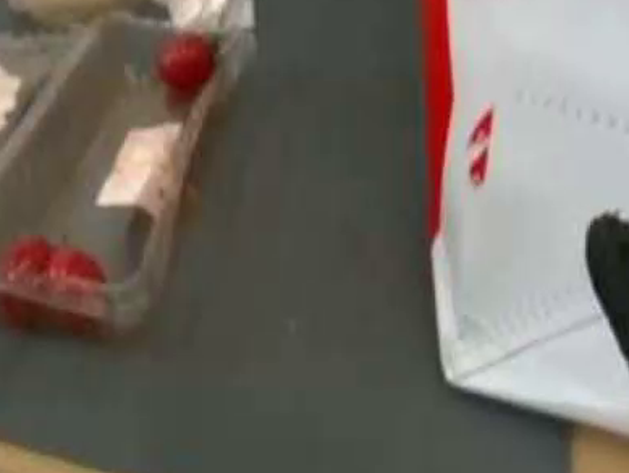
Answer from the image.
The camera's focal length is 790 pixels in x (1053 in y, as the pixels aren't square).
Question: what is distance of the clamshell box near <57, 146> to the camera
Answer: 41.0 centimetres

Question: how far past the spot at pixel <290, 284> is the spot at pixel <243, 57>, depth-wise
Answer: 9.9 centimetres

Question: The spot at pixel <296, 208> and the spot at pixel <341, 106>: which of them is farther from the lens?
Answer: the spot at pixel <341, 106>

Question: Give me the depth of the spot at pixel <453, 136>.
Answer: 29.8 centimetres

